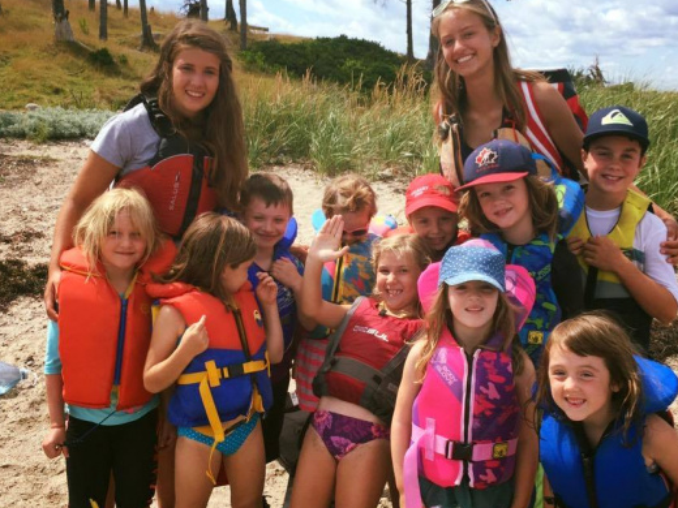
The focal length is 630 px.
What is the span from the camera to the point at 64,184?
9797 millimetres

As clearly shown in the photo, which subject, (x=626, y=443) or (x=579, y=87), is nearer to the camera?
(x=626, y=443)

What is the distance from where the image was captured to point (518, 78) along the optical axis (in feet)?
11.1

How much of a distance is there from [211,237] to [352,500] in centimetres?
138

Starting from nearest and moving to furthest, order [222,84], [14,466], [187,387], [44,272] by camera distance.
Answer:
1. [187,387]
2. [222,84]
3. [14,466]
4. [44,272]

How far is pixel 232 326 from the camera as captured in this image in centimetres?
294

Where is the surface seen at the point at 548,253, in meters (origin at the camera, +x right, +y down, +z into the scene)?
(0.96, 0.00, 2.88)

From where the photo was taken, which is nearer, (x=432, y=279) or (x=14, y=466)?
(x=432, y=279)

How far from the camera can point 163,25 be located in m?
42.1

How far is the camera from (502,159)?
115 inches

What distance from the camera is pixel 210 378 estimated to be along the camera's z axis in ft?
9.38

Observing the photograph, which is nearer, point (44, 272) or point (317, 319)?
point (317, 319)

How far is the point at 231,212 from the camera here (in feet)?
11.1

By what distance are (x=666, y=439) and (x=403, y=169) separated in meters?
7.89

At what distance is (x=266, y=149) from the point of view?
34.1 ft

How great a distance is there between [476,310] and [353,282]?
1.04 m

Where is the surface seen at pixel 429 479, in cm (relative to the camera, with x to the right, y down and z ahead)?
(38, 94, 264)

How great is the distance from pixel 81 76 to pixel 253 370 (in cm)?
2246

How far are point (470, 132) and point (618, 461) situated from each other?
187 cm

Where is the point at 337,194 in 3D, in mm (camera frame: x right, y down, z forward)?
(-11, -338, 3611)

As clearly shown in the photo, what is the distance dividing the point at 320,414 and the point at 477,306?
103 centimetres

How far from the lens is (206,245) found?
2943 mm

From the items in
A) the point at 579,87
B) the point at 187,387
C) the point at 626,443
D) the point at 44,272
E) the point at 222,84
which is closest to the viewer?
the point at 626,443
